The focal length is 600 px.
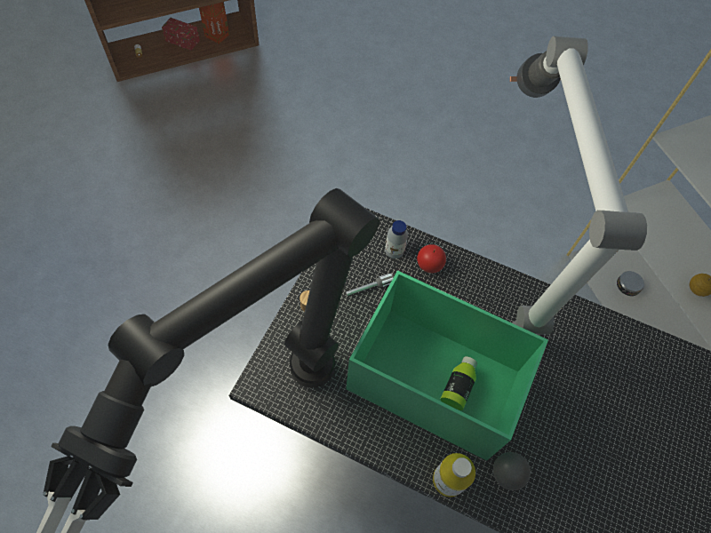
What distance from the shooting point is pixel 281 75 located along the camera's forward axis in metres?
2.535

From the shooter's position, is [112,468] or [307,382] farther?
[307,382]

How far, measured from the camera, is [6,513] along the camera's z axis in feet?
5.522

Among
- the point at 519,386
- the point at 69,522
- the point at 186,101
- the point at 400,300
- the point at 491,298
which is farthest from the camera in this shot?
the point at 186,101

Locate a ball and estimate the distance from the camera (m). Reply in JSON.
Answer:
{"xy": [511, 471], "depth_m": 1.076}

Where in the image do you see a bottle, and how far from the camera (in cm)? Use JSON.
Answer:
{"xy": [460, 384], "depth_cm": 116.4}

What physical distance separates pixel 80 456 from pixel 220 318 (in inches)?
9.57

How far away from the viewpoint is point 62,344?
192.7 centimetres

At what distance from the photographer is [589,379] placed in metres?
1.234

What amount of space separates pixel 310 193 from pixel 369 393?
1231mm

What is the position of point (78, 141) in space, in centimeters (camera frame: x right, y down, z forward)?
(-106.2, -47.9, 232.0)

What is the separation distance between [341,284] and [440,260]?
410 millimetres

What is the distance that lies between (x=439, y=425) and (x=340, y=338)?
0.274m

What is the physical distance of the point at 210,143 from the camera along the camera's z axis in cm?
234.5

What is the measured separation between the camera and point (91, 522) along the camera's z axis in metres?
1.681

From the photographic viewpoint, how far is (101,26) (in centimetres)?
224.9

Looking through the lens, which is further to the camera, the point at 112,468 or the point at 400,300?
the point at 400,300

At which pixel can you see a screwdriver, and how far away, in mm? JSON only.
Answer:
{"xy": [377, 282], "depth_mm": 1300}

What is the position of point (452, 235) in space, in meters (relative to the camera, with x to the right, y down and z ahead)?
(0.352, -0.111, 2.191)

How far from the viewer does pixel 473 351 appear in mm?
1249
